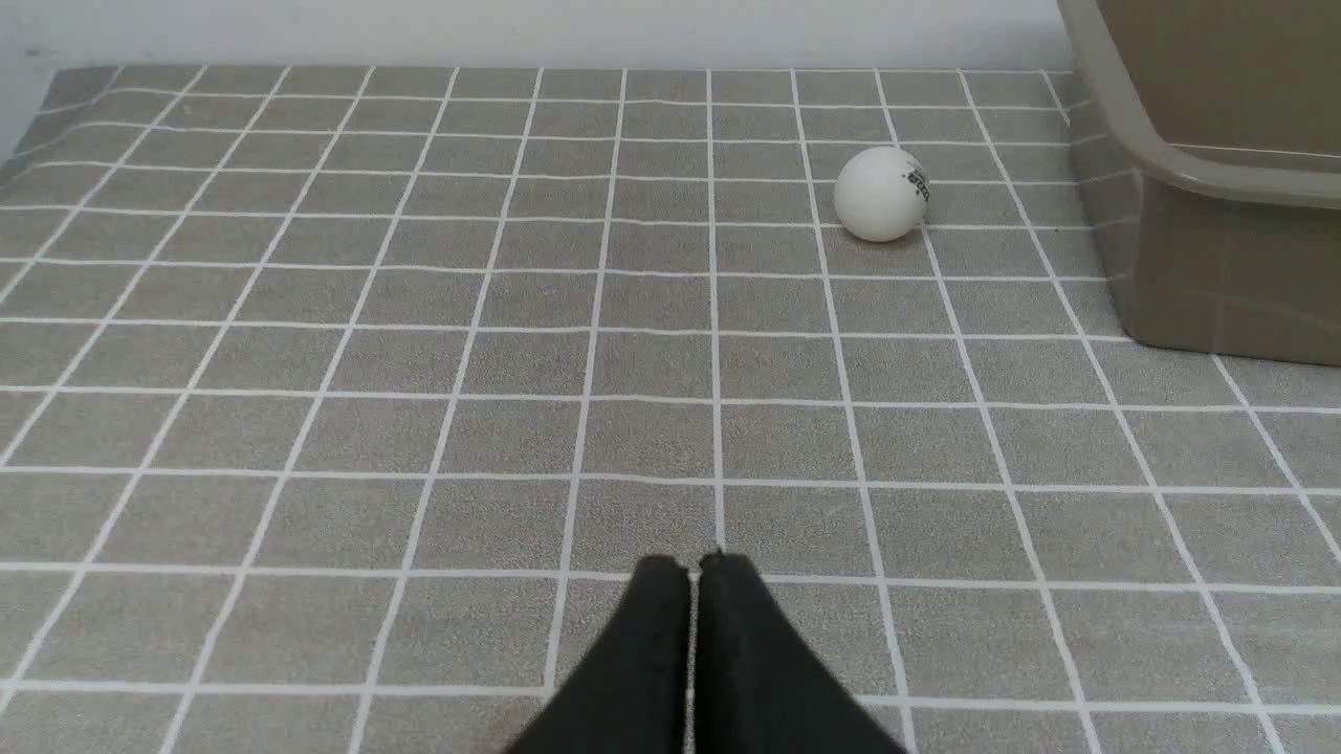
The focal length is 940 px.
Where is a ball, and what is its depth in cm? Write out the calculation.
Position in the image: (881, 195)
Endpoints: (882, 146), (882, 242)
Apparent size = 242 − 146 = 96 px
Actual size ≈ 4.2 cm
Distance = focal length × actual size ÷ apparent size = 940 × 4.2 ÷ 96 = 41.1 cm
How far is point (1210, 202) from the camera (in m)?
0.319
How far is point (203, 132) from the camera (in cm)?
47.4
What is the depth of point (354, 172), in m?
0.450
